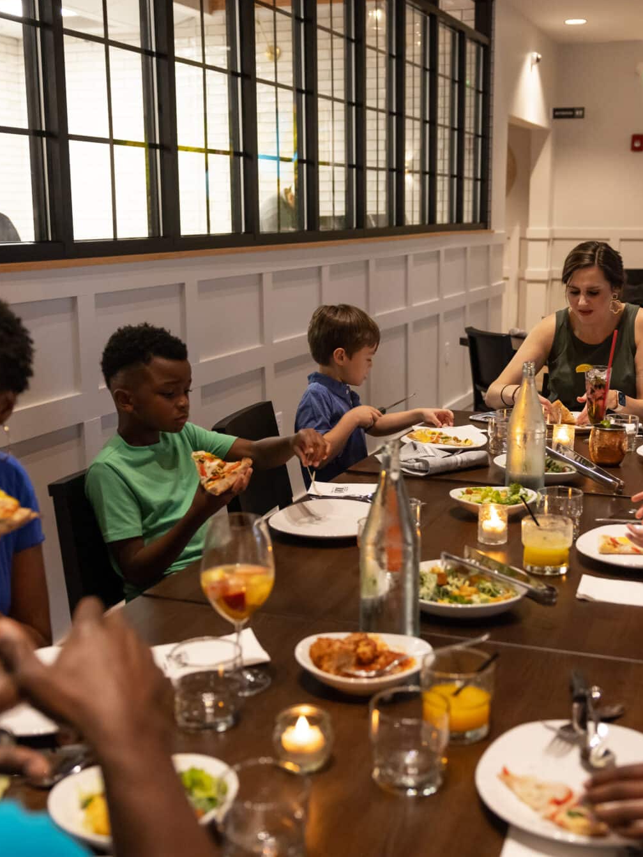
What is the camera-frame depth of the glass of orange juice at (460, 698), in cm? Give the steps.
Opposite edges: (459, 644), (459, 743)
Real size across the line of sight ≈ 12.4 cm
Size in pixels = 743 - 644 = 99 px
Focal length ≈ 960 px
Distance from the camera = focal length · real size / size in pixels = 960 · 12.4 / 99 = 120.2 cm
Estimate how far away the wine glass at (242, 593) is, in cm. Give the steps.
Opposite edges: (241, 512), (241, 695)
Real size across the line of sight ≈ 25.9 cm
Size in pixels = 695 - 512 = 183 px
Distance from the camera = focal length · real size / size in pixels = 960 · 25.9 / 183 = 135.9 cm
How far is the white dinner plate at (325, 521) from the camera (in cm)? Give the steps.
Opposite edges: (269, 517), (365, 517)
Real size across the line of sight ≈ 21.1 cm
Size in pixels = 365 - 269 = 96 px
Distance from the camera = focal length · real size / size in pixels = 960 · 21.1 / 96 = 211.0 cm
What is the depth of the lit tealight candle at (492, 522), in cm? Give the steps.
Opposite edges: (493, 503), (493, 546)
Real size across the line of sight ≈ 8.9 cm
Size in pixels = 546 - 503 = 43 px
Distance from the camera = focal length · real size / size in pixels = 960 · 8.9 / 43 = 198.7 cm
